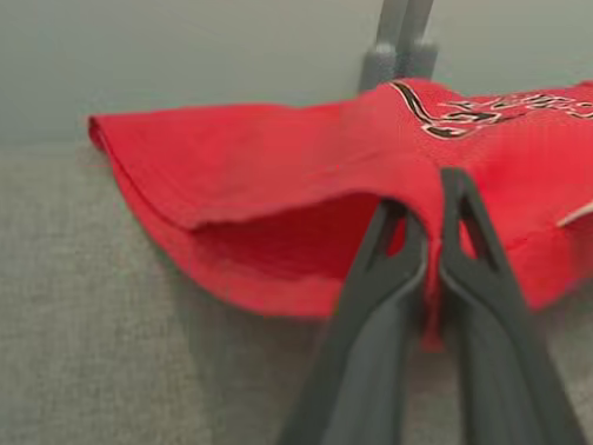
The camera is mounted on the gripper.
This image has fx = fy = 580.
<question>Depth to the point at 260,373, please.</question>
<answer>21.4cm or so.</answer>
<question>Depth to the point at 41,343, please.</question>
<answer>21.8cm or so.</answer>
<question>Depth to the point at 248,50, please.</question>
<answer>58.4cm or so.</answer>
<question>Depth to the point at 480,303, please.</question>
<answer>7.4cm or so.</answer>
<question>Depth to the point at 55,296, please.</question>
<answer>23.2cm or so.</answer>
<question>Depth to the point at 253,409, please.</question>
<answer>20.6cm or so.</answer>
